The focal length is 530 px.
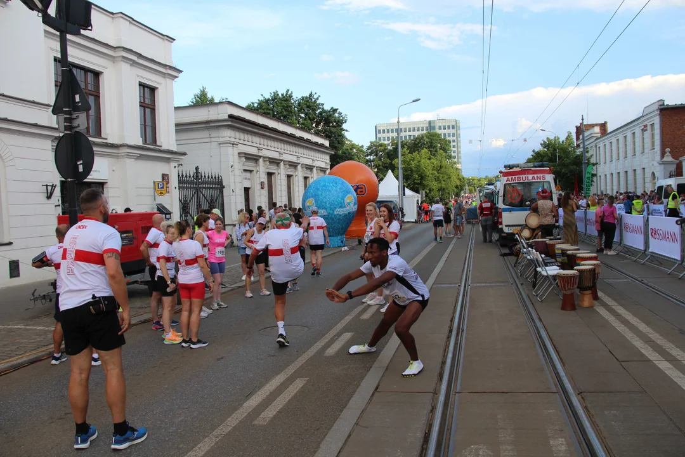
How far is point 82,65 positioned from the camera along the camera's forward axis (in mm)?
17562

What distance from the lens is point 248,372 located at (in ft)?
19.3

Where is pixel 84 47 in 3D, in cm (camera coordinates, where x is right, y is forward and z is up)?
(-854, 1747, 600)

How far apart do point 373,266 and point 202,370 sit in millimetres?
2327

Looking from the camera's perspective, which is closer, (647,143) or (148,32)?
(148,32)

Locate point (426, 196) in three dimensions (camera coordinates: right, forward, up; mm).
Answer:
(9856, 61812, 3756)

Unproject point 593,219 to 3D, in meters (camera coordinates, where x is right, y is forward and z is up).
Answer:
(9.45, 19.80, 0.35)

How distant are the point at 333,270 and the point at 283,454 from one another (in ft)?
35.9

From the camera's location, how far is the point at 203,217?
27.4ft

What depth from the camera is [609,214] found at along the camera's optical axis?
14477 millimetres

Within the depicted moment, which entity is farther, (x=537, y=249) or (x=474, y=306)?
(x=537, y=249)

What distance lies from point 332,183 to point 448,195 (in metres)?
56.7

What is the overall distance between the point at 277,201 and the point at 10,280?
64.9ft

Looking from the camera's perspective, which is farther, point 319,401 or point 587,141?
point 587,141

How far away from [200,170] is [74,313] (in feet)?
78.3

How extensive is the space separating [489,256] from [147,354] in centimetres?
1219

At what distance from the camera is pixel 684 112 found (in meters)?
36.7

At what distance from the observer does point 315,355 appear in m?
6.43

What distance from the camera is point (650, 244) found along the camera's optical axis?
13195 mm

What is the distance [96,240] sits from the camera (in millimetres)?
4121

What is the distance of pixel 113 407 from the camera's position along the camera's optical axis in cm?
412

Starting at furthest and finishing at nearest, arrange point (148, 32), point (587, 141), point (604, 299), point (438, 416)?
1. point (587, 141)
2. point (148, 32)
3. point (604, 299)
4. point (438, 416)

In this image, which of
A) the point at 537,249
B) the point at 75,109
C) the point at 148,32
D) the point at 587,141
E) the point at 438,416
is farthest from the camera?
the point at 587,141
